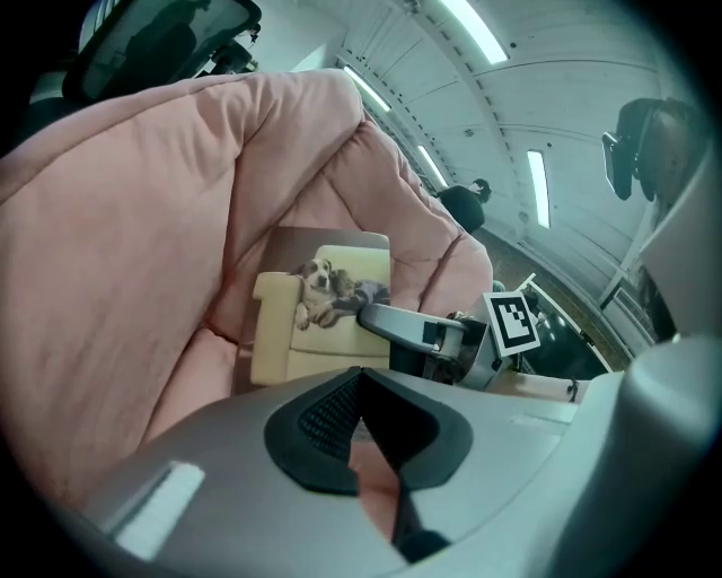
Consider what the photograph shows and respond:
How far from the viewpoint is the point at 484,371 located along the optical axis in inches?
4.46

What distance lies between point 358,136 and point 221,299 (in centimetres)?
35.7

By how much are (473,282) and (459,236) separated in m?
0.144

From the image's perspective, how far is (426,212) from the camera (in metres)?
0.329

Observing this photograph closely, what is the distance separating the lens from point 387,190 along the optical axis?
0.288 metres

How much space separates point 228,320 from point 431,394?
24.1cm

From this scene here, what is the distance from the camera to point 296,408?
6.1 centimetres

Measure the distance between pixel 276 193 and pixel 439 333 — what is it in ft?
0.809

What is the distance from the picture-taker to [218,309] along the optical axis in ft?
0.610

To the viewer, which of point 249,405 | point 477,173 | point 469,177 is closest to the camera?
point 249,405

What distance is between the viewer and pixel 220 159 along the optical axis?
0.100m

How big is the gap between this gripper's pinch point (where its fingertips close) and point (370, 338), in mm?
46

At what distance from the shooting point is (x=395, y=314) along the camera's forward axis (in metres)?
0.154

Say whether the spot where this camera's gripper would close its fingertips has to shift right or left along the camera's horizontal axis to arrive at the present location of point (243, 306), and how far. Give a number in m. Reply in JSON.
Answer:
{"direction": "left", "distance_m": 0.163}

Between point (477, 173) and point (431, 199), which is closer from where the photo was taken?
point (431, 199)

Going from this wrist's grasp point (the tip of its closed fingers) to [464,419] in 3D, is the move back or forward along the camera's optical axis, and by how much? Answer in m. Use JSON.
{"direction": "back", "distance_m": 0.060}

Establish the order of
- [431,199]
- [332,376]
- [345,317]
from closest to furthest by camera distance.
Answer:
[332,376] → [345,317] → [431,199]

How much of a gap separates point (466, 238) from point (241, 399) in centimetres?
55.6

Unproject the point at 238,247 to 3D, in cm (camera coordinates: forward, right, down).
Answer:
(18.6, -15.3, -5.1)

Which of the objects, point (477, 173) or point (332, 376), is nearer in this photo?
point (332, 376)

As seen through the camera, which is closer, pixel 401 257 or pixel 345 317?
pixel 345 317

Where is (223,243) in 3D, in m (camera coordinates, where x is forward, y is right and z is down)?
(0.149, -0.143, -0.048)

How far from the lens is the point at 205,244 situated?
11.2 centimetres

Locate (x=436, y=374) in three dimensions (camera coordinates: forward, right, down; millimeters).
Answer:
(162, 81, 91)

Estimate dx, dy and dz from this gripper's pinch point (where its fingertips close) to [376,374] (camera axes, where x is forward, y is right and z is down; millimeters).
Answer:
(-13, 2, -1)

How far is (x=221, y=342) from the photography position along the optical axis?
0.604 ft

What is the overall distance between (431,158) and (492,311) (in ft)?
15.454
